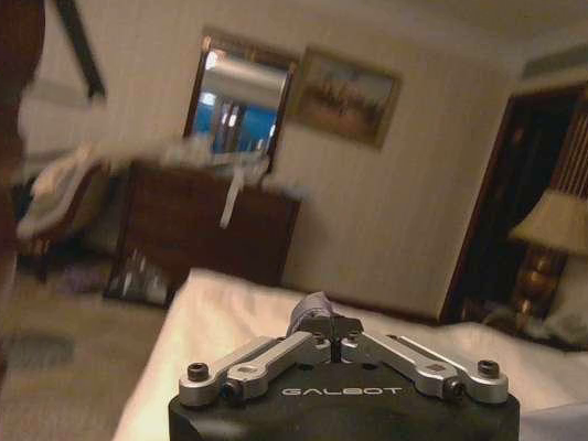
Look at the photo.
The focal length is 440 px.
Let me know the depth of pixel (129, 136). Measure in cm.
338.0
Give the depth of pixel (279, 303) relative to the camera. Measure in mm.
1586
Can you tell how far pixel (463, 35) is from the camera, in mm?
3569
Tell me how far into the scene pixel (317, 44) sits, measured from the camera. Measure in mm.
3438
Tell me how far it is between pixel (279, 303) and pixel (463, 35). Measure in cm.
307.4
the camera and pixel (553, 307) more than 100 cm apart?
yes
